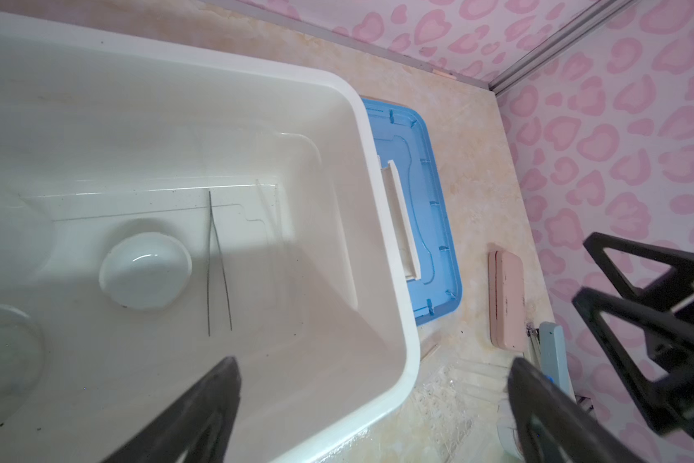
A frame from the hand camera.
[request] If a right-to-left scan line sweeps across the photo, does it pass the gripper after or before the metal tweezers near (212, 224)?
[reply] Before
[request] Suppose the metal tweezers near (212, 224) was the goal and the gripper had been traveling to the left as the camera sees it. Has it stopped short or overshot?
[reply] Stopped short
